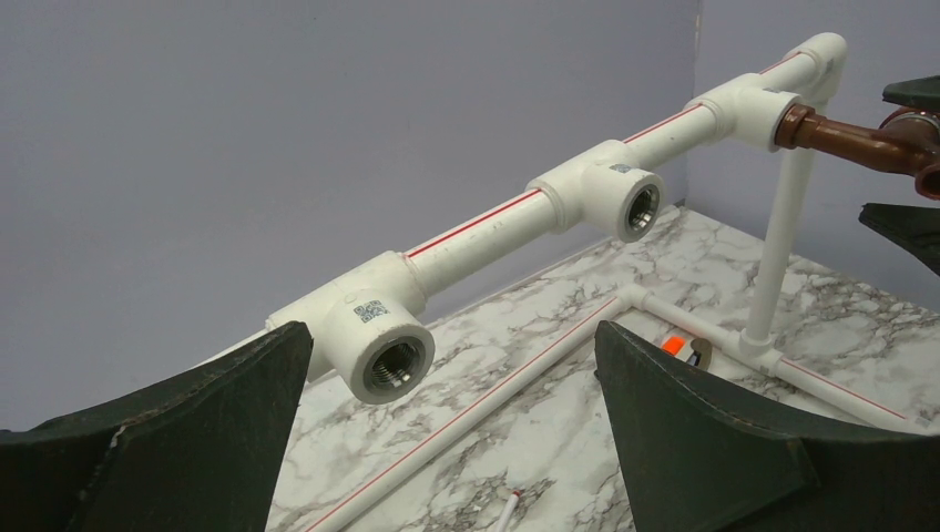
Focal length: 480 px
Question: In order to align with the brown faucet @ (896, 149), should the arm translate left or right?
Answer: Right, judging by the image.

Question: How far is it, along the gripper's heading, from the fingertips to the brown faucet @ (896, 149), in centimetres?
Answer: The brown faucet @ (896, 149): 13.9 centimetres.

